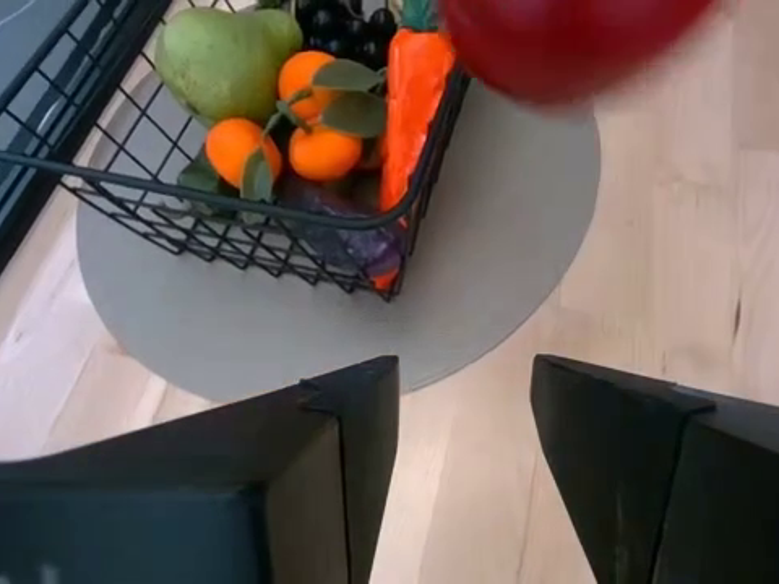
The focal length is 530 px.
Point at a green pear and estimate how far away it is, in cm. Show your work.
Position in the image: (215, 57)
Edge pixels: (156, 65), (279, 65)
Size in pixels = 279 − 156 = 123 px
Actual size ≈ 7.4 cm
Depth = focal length × actual size / size in pixels = 530 × 7.4 / 123 = 31.9 cm
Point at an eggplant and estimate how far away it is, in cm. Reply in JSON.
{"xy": [356, 250], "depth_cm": 27.6}
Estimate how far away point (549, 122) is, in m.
0.415
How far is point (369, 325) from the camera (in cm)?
33.1
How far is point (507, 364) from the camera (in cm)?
31.1
